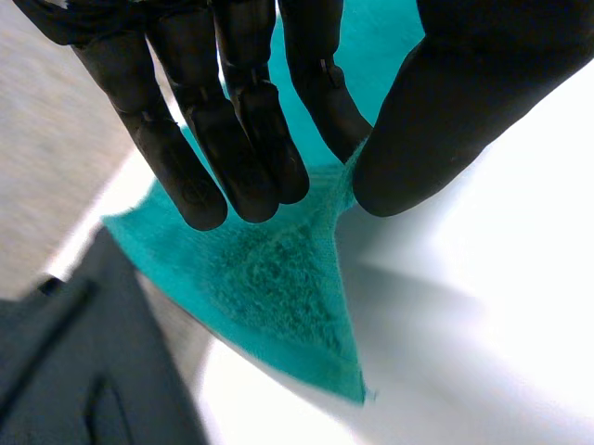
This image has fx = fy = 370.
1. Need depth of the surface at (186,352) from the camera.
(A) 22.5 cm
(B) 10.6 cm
(A) 22.5 cm
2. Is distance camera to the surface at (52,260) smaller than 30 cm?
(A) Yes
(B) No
(B) No
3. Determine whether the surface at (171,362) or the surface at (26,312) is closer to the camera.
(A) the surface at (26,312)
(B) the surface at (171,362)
(B) the surface at (171,362)
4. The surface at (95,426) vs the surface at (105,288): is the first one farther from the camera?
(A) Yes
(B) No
(B) No
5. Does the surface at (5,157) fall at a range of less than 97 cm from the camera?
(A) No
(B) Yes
(B) Yes
